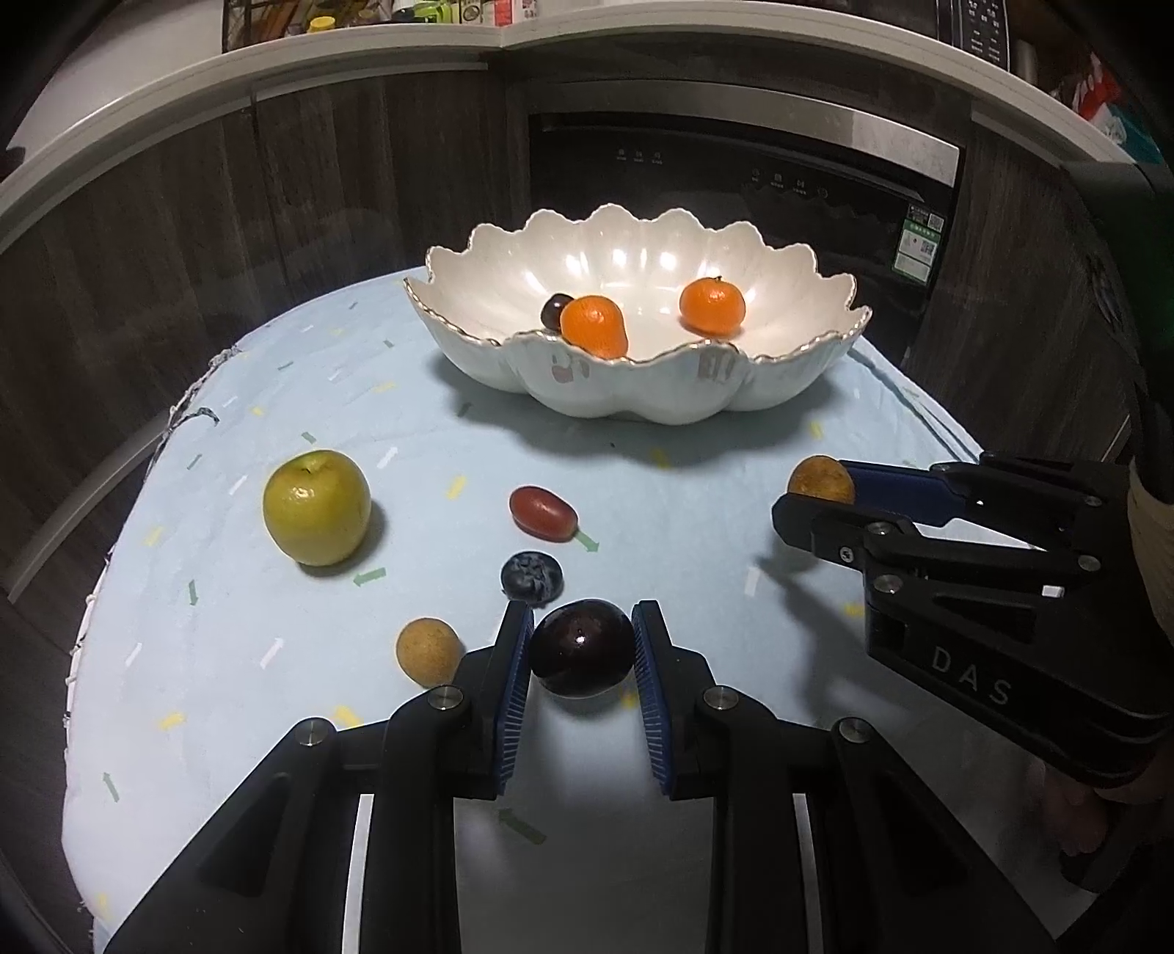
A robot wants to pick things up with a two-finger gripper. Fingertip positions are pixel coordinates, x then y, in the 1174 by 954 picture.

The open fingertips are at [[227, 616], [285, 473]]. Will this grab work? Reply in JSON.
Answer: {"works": false, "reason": "misses"}

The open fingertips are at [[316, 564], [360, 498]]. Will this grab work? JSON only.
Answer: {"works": false, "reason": "too_narrow"}

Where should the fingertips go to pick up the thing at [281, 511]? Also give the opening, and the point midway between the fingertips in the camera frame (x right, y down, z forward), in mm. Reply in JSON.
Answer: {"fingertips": [[266, 571], [395, 485]], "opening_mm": 70, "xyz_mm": [-106, 12, 171]}

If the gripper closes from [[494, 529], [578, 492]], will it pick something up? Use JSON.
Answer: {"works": true}

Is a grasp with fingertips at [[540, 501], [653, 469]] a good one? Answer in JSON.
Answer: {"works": false, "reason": "finger_hits_object"}

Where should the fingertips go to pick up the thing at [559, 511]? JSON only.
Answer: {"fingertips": [[462, 506], [630, 520]]}

